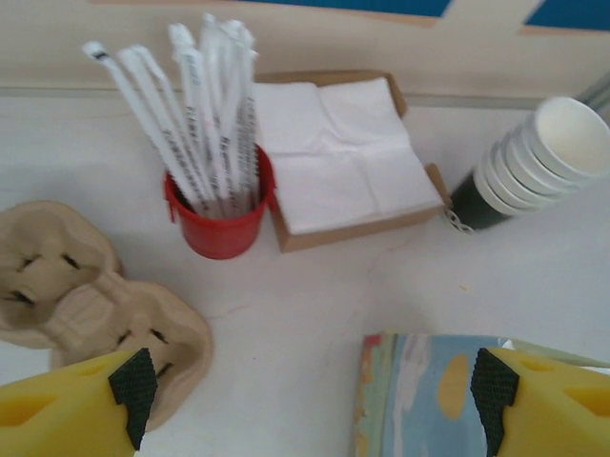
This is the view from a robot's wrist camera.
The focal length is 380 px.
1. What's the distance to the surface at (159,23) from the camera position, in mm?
420mm.
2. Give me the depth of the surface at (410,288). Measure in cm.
46.5cm.
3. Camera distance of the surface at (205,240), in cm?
37.6cm.
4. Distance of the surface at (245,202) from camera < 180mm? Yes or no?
No.
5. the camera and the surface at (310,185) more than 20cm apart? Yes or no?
Yes.
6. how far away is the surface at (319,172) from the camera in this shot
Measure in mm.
446mm.
